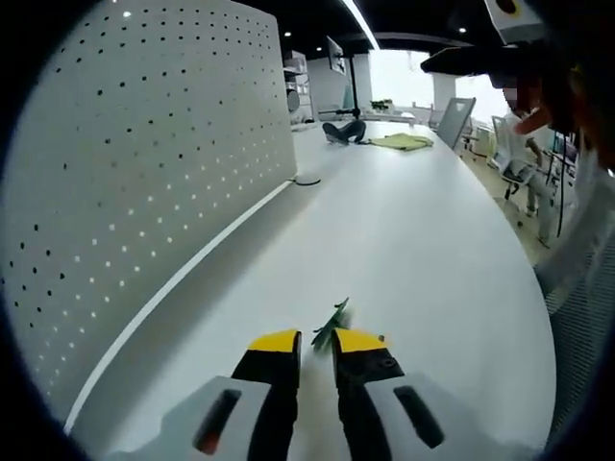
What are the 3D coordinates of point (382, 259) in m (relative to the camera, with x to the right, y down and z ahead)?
(0.072, 0.025, 0.198)

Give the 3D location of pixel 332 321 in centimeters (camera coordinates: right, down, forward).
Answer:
(1.4, 6.3, 13.9)

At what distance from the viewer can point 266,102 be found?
10.95 inches

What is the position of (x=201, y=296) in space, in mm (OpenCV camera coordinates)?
(-114, 63, 180)

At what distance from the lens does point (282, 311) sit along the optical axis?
162 mm

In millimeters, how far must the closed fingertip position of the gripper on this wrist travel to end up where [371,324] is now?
54

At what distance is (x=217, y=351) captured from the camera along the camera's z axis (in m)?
0.13

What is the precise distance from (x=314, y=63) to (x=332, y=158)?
5639 mm

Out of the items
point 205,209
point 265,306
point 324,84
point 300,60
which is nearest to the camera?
point 265,306

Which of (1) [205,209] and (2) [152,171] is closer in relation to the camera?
(2) [152,171]

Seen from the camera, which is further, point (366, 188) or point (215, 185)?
point (366, 188)

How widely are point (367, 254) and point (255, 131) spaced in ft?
0.80

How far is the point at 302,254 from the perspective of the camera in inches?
8.67

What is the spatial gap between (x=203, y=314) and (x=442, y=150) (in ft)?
2.70

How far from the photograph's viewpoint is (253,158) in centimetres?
28.8

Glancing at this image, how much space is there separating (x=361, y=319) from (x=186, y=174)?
0.754 ft

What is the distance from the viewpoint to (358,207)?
0.29 metres

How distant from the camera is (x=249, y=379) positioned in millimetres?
58

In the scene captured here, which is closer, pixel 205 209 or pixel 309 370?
pixel 309 370

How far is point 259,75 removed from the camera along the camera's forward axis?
0.24 metres

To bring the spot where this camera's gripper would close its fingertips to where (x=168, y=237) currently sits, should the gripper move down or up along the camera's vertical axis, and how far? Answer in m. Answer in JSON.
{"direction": "up", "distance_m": 0.048}

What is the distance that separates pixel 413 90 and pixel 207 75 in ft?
18.52

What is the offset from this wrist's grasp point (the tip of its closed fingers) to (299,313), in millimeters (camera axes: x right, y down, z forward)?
(-8, 14, 34)

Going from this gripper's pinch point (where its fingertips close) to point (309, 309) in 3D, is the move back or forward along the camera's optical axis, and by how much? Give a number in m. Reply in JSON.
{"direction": "forward", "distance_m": 0.037}

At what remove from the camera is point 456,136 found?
61.1 centimetres

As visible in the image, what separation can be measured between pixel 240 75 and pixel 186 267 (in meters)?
0.28

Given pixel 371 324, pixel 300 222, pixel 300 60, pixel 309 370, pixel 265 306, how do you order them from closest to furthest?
pixel 309 370 → pixel 371 324 → pixel 265 306 → pixel 300 222 → pixel 300 60
